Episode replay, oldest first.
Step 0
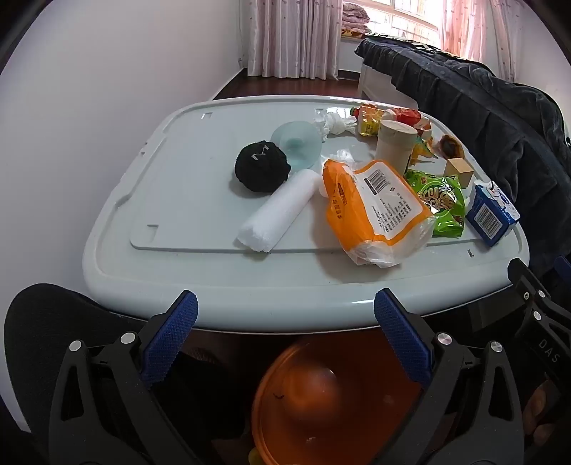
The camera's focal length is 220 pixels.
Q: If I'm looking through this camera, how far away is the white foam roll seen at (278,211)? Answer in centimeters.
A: 20.1 cm
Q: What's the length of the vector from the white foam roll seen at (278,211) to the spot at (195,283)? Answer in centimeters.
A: 10.0 cm
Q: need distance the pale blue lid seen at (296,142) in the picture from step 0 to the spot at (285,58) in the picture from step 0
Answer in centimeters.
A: 182.8 cm
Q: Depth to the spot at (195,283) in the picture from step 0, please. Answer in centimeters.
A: 17.9 cm
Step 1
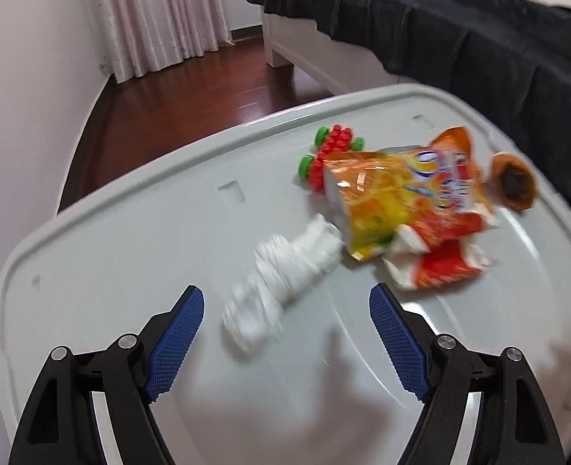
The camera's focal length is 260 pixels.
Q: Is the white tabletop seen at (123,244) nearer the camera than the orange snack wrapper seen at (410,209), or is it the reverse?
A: The orange snack wrapper
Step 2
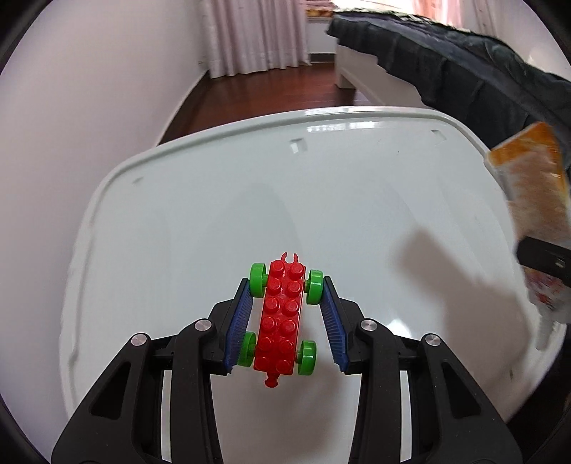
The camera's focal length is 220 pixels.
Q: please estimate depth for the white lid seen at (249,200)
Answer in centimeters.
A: 21.4 cm
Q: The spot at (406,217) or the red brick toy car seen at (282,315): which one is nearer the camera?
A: The red brick toy car seen at (282,315)
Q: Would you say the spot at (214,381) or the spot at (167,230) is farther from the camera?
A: The spot at (167,230)
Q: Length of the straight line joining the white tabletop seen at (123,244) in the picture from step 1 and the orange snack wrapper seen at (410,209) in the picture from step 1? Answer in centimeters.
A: 22.0 cm
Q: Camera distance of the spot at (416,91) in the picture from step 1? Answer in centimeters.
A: 28.3 cm
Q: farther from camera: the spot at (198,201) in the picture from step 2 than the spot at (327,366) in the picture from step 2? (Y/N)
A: Y
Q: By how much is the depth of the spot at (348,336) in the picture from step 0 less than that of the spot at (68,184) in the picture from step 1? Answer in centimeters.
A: 43.2 cm
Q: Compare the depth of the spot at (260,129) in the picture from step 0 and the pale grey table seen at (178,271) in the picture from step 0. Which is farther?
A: The spot at (260,129) in the picture from step 0
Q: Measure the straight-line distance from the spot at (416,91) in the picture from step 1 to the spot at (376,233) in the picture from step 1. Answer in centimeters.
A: 25.3 cm
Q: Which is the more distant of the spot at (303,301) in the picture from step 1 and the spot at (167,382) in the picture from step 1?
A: The spot at (303,301) in the picture from step 1
